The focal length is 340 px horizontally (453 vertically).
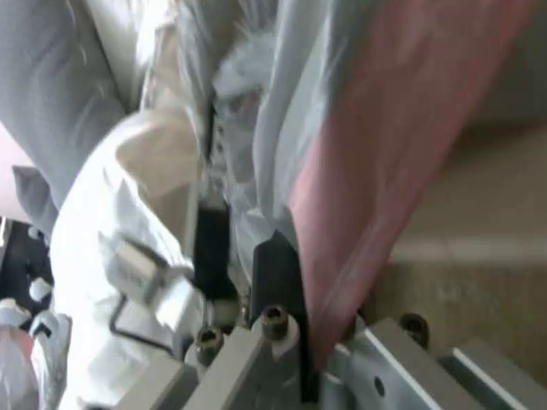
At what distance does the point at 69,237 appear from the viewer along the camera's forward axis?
1.491 feet

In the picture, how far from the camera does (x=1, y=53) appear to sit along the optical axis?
0.605m

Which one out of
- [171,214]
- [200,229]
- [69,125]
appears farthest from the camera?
[69,125]

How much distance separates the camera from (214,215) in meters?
0.238

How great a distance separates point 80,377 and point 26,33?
464mm

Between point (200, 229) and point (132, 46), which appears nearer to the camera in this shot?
point (200, 229)

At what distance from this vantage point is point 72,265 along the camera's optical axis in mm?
455

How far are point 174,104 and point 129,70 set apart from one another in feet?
0.592

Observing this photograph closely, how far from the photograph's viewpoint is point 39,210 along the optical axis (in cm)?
118.2

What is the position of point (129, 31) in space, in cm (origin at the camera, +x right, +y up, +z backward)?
(-28.2, 25.5, -64.8)

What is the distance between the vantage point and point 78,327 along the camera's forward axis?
1.558ft

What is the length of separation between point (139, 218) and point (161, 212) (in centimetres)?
2.5

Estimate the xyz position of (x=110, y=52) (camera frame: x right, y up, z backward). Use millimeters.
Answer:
(-328, 230, -666)

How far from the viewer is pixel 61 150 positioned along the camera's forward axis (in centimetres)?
62.3

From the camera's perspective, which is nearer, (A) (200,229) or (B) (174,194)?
(A) (200,229)

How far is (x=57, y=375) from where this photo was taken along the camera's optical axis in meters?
0.570

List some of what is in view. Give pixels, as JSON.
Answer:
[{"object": "bag", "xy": [386, 155]}]

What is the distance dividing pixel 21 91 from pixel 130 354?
0.442 meters
